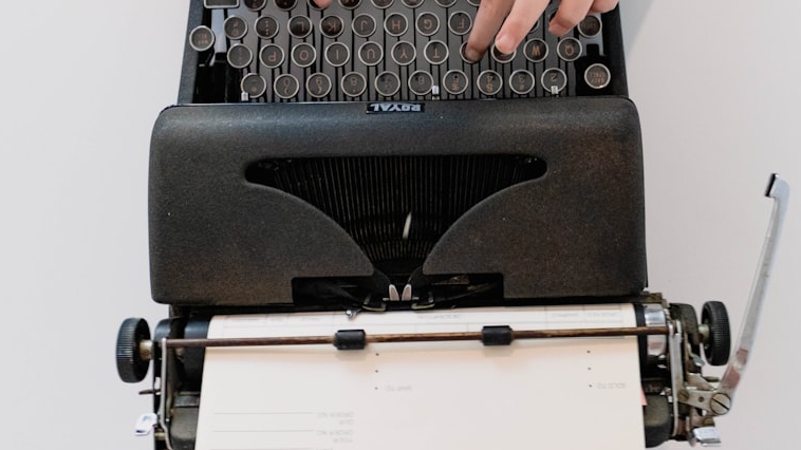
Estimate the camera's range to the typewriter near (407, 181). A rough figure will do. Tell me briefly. Its depth is about 78 cm.
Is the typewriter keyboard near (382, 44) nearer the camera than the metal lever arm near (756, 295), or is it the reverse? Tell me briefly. The metal lever arm sits closer.
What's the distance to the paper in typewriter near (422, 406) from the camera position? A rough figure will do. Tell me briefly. The paper in typewriter near (422, 406) sits about 73 cm away.
